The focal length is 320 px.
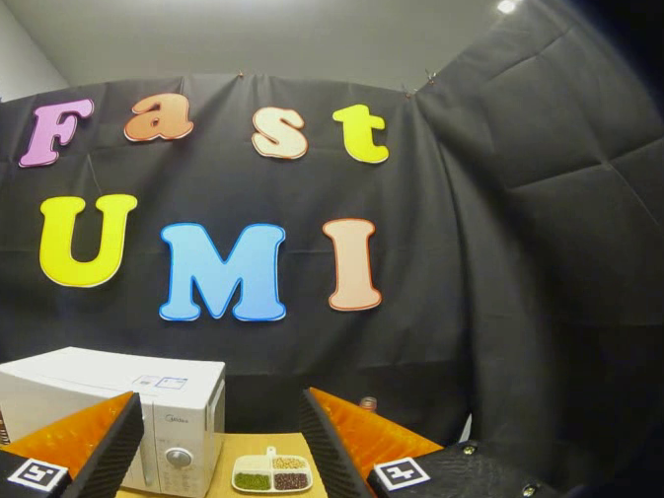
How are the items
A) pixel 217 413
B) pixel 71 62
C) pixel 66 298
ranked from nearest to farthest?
pixel 217 413
pixel 66 298
pixel 71 62

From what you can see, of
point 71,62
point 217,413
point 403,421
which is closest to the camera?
point 217,413

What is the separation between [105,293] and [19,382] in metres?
0.45

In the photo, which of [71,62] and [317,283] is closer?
[317,283]

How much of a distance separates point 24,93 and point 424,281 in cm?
266.7

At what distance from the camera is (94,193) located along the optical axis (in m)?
0.73

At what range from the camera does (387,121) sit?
1.05 metres

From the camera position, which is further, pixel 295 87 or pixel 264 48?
pixel 264 48

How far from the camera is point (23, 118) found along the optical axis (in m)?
0.67

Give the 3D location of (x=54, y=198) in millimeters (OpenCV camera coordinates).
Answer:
(-822, -199, 676)

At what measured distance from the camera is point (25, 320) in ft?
1.87

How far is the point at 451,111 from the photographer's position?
87.8cm

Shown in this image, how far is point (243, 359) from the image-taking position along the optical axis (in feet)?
2.57

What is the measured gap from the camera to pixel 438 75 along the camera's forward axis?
0.90 m

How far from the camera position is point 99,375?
1.296ft

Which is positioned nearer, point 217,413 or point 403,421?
point 217,413

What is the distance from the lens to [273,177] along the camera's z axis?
90.4 cm

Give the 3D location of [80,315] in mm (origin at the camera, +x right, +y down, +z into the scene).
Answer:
(-683, 212, 650)

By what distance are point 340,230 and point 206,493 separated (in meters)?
0.81

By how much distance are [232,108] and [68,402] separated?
1028 millimetres

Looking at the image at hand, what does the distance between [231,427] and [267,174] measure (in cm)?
85.4

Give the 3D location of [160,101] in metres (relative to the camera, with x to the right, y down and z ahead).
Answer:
(-0.534, -0.597, 0.856)

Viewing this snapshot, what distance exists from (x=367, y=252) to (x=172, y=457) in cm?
76.1
